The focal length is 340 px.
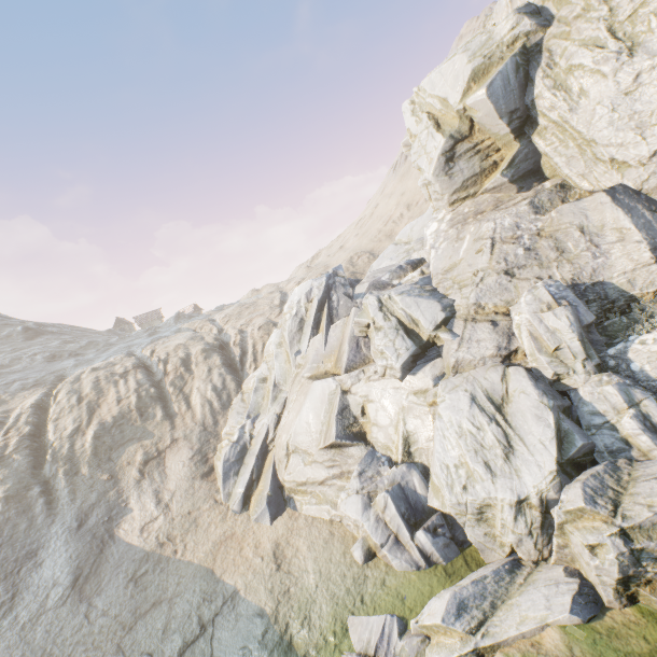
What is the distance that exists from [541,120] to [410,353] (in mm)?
13445

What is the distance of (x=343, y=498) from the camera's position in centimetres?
1593

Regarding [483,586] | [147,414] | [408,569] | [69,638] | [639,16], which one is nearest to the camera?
[483,586]

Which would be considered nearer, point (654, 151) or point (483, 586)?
point (483, 586)

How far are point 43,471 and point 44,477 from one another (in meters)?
0.90

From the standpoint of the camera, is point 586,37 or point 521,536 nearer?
point 521,536

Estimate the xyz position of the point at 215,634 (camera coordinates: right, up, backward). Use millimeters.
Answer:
(-4268, -11652, -13101)

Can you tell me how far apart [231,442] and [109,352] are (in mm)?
37073

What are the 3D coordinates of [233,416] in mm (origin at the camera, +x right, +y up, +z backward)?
(-7213, -6670, -26160)

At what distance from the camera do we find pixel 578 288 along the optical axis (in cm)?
1457

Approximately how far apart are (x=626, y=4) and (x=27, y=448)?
141 ft

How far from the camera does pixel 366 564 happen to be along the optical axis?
531 inches

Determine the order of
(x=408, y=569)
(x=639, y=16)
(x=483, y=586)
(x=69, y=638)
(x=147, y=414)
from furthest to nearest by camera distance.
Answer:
(x=147, y=414) > (x=69, y=638) > (x=639, y=16) > (x=408, y=569) > (x=483, y=586)

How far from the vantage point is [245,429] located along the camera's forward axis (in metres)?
23.4

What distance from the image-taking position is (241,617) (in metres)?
13.4

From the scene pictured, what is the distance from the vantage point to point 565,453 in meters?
11.1

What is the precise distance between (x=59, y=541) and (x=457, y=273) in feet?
87.2

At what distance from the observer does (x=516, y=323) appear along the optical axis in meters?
14.8

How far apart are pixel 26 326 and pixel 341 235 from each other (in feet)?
224

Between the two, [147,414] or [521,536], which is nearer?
[521,536]

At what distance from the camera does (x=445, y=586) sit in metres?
11.6

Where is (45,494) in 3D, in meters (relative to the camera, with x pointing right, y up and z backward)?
(-18.25, -10.76, -22.28)

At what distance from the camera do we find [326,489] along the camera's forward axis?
17.1m
